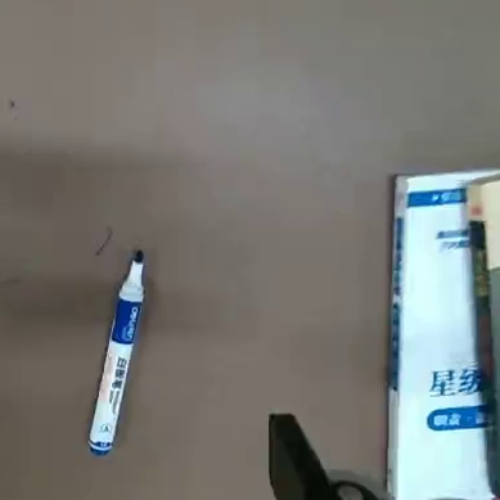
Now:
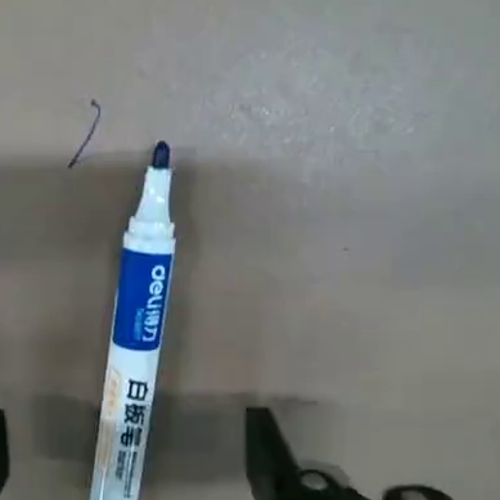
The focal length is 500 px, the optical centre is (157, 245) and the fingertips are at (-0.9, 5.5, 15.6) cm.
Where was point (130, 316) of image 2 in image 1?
[120, 329]
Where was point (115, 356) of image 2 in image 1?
[112, 346]
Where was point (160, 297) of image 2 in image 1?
[134, 321]
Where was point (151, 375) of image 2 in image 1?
[128, 356]
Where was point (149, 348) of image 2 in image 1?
[128, 344]
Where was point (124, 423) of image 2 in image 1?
[114, 378]
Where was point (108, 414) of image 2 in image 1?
[107, 374]
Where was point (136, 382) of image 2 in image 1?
[121, 358]
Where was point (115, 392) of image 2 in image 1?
[111, 363]
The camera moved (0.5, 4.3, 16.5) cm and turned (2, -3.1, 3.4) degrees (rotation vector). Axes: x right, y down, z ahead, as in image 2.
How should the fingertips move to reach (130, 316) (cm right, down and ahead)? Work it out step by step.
In image 1: (120, 329)
Lens distortion: small
Without the rotation = (120, 329) rotated by (-2, 3.1, -3.4) degrees = (153, 348)
Disparity in y = 348 - 316 = 32 px
Pixels from centre = 348 - 245 = 103 px
Depth = (focal length · move down - pixels from centre · move ahead) / disparity = (500 · 4.3 - 103 · 16.5) / 32 = (2150 - 1699.5) / 32 = 450.5 / 32 = 14.1 cm
Right of the camera = (x - centre x) · depth / focal length = (130 - 157) · 14.1 / 500 = -0.8 cm
Down from the camera = (y - centre y) · depth / focal length = (316 - 245) · 14.1 / 500 = 2.0 cm
Offset = (right, down, depth) - fingertips = (-0.8, 2.0, 14.1) - (-0.9, 5.5, 15.6) = (0.1, -3.5, -1.5) cm
Would the fingertips close on that exact spot? no
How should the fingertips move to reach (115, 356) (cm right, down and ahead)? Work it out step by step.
In image 1: (112, 346)
Lens distortion: small
Without the rotation = (112, 346) rotated by (-2, 3.1, -3.4) degrees = (146, 366)
Disparity in x = 146 - 115 = 31 px
Pixels from centre = 146 - 157 = -11 px
Depth = (focal length · move right - pixels from centre · move ahead) / disparity = (500 · 0.5 - (-11) · 16.5) / 31 = (250 - (-181.5)) / 31 = 431.5 / 31 = 13.9 cm
Right of the camera = (x - centre x) · depth / focal length = (115 - 157) · 13.9 / 500 = -1.2 cm
Down from the camera = (y - centre y) · depth / focal length = (356 - 245) · 13.9 / 500 = 3.1 cm
Offset = (right, down, depth) - fingertips = (-1.2, 3.1, 13.9) - (-0.9, 5.5, 15.6) = (-0.3, -2.4, -1.7) cm
Would the fingertips close on that exact spot? no
